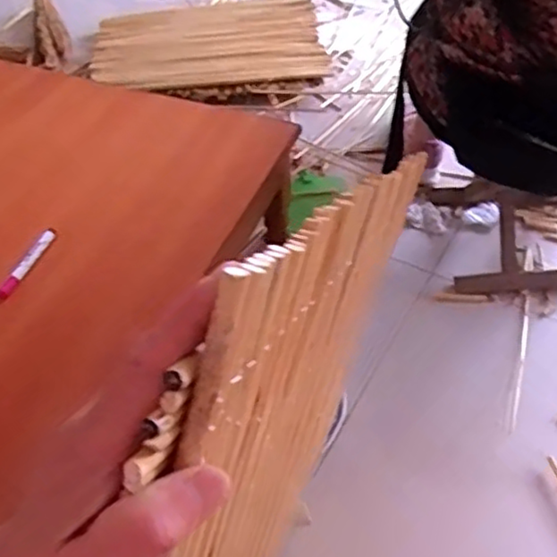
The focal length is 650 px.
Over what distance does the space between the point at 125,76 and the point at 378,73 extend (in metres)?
0.557

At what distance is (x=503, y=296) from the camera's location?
3.314 ft

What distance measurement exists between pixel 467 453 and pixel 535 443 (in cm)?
8.9

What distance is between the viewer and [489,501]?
82.6 cm

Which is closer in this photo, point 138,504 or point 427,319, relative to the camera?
point 138,504

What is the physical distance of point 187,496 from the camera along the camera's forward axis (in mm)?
218

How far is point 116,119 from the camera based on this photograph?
99.9cm

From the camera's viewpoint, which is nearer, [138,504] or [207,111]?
[138,504]

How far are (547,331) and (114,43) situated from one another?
116.9cm

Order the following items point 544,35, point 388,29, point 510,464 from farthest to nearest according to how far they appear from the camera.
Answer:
1. point 388,29
2. point 510,464
3. point 544,35

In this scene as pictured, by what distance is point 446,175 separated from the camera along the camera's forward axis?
3.868 feet

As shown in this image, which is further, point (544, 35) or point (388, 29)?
point (388, 29)

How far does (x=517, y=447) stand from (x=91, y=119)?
2.522 feet

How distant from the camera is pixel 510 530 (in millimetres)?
800

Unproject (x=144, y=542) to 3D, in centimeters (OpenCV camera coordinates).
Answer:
(-4.2, 8.3, 21.0)

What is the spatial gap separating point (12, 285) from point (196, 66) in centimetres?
82.2

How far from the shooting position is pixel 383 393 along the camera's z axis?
0.908m

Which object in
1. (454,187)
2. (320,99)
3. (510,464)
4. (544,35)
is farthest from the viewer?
(320,99)

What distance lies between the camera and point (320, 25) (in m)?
1.554

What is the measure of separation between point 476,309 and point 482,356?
88 mm

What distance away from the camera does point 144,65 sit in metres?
1.474

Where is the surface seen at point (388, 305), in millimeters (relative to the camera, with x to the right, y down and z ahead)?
(170, 41, 1000)

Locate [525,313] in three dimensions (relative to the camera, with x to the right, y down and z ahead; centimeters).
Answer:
(37.8, 5.3, 98.5)
